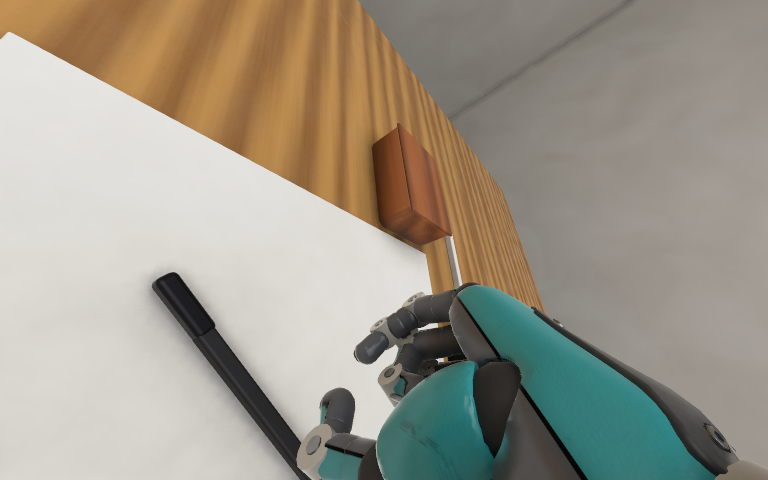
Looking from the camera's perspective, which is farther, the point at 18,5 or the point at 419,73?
the point at 419,73

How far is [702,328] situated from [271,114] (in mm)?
1779

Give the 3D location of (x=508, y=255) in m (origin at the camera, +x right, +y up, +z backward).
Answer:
(0.360, -0.045, -0.819)

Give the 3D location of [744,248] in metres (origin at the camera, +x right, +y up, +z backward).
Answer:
(1.503, -0.035, -1.180)

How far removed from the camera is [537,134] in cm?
190.0

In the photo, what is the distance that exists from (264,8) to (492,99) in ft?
7.620

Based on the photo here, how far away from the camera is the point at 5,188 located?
0.110 meters

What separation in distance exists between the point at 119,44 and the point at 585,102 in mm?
2260

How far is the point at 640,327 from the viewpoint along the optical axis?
1304mm

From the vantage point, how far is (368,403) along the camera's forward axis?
0.213m

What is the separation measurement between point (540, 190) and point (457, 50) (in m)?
1.117

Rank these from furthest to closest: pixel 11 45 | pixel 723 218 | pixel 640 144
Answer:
pixel 640 144
pixel 723 218
pixel 11 45

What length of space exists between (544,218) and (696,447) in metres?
1.925

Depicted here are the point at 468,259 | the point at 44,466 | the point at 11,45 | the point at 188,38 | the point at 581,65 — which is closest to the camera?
the point at 44,466

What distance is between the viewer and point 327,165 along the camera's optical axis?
285mm

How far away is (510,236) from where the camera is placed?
0.956 meters

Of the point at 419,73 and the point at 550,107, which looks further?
the point at 419,73

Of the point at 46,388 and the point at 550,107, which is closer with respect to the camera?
the point at 46,388

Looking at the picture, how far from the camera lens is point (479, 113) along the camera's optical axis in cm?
225.9

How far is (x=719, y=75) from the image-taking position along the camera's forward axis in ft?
4.588

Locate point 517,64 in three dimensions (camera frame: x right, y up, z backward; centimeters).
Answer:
(98.2, 129.1, -208.1)

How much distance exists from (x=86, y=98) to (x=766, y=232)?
198.9 cm

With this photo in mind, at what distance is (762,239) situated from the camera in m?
1.157
